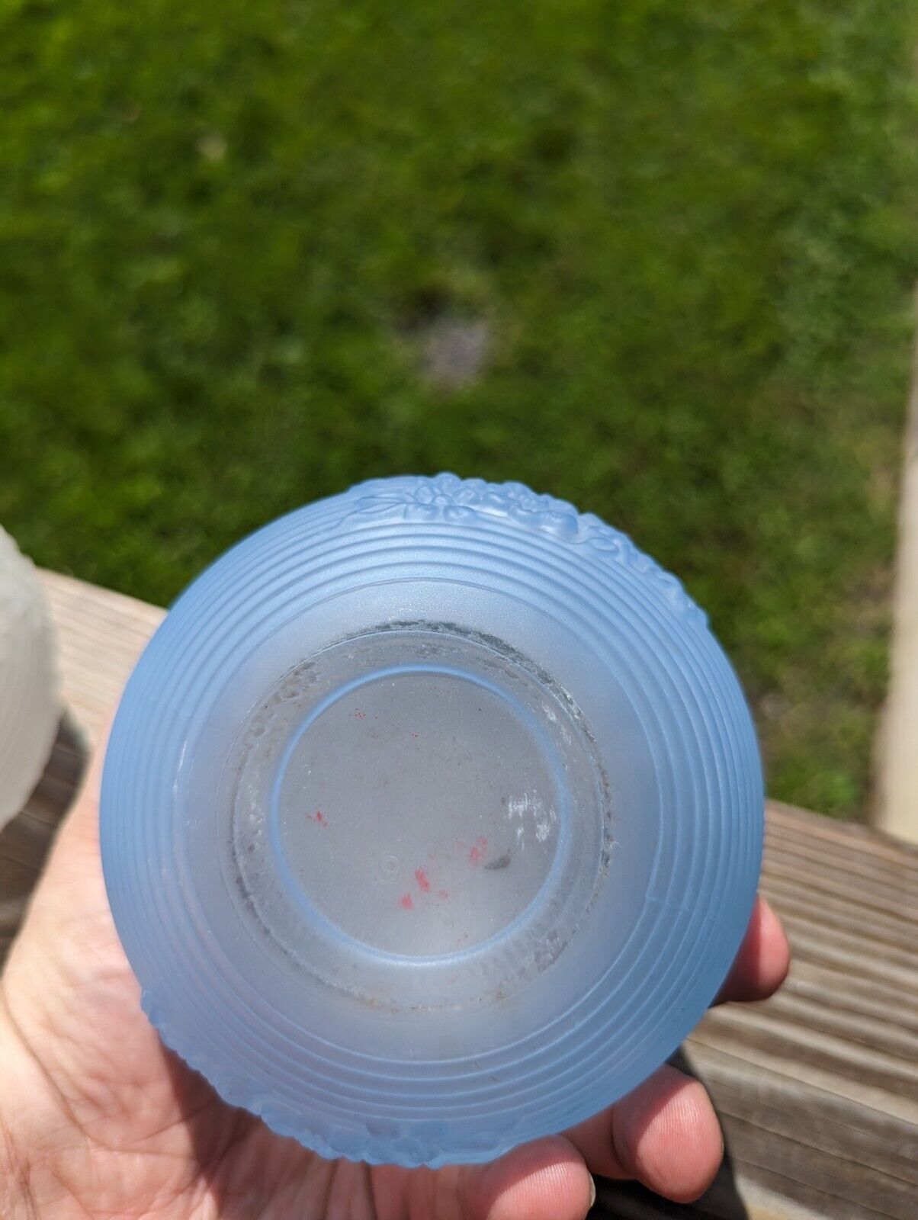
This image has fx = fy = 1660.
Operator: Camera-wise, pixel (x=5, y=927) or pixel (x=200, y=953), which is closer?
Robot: pixel (x=200, y=953)
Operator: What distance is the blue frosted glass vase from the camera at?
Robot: 278 millimeters
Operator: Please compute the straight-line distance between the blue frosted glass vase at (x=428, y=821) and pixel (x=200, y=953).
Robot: 44 millimeters
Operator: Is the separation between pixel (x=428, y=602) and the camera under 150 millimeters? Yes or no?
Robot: no
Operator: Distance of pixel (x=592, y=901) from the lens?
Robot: 270 millimeters
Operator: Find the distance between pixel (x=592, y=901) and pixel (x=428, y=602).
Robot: 56 millimeters
